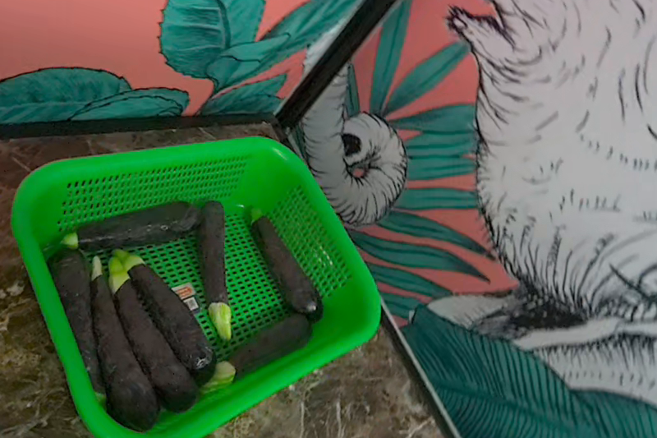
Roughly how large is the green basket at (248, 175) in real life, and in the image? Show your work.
True size ≈ 27.2 cm
Opposite edges: (154, 148), (248, 408)
Size in pixels = √((248 − 154)² + (408 − 148)²) = 276 px
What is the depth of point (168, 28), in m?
0.69
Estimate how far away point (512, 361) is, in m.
0.74
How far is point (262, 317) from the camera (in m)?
0.68
